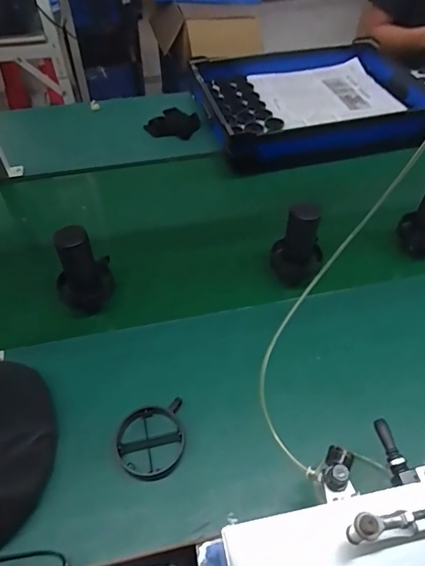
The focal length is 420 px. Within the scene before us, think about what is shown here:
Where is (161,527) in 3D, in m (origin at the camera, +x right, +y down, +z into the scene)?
(-0.069, 0.327, 0.565)

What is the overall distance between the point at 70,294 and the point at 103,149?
703 mm

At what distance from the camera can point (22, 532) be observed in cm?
55.4

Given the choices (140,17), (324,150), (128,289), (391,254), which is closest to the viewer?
(128,289)

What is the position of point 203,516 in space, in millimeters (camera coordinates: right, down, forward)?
(-12, 317, 575)

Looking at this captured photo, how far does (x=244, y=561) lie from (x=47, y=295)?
0.629m

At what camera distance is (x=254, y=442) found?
2.095ft

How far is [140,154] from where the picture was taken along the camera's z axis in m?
1.258

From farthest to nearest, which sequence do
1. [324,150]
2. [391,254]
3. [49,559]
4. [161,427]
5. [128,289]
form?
[324,150] > [391,254] > [128,289] > [161,427] > [49,559]

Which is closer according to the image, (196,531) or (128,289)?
(196,531)

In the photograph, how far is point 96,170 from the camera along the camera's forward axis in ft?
3.560

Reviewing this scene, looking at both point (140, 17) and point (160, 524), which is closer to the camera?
point (160, 524)

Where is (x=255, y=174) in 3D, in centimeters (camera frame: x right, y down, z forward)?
(10.9, -27.6, 107.3)

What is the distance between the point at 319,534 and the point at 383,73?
1.468m

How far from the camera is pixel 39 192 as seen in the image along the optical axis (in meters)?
1.076

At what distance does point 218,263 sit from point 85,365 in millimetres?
328

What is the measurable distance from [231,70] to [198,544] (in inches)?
51.02

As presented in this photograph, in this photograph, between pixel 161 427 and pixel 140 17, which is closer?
pixel 161 427

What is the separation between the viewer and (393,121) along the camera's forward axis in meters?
1.093

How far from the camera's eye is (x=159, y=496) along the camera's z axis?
1.955 feet

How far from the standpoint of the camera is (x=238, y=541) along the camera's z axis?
43.4 centimetres

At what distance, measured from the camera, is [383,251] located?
0.931 metres

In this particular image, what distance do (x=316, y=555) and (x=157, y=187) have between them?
34.74 inches
